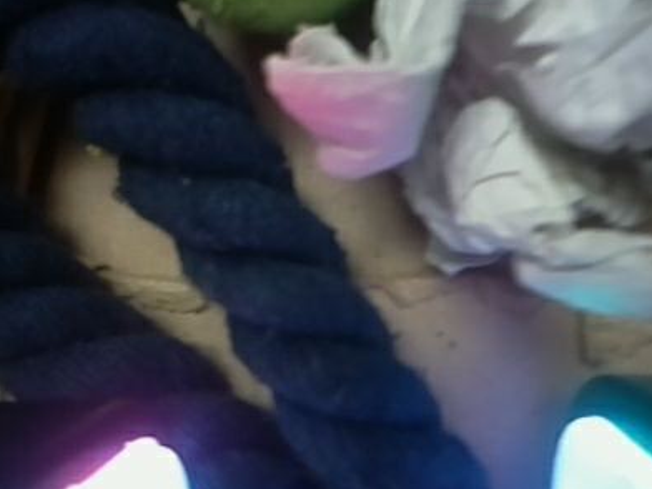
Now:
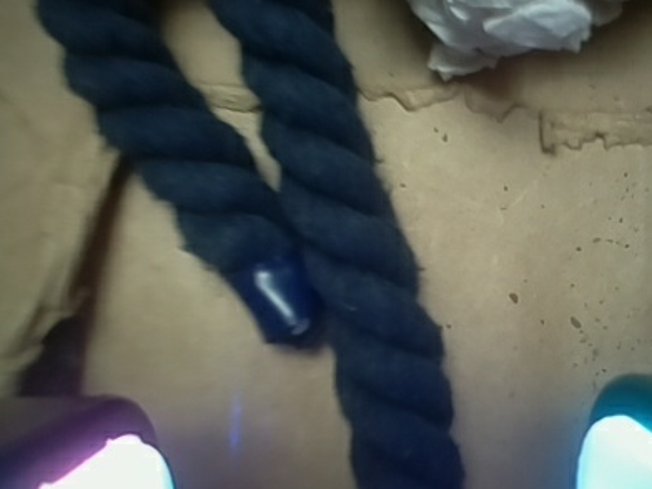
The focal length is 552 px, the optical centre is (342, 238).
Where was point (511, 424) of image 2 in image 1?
out of view
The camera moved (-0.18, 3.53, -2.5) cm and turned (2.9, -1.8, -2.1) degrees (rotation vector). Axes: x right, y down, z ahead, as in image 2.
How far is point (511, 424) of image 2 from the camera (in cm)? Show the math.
In image 1: out of view, so can't triangulate
Depth ≈ 8.4 cm
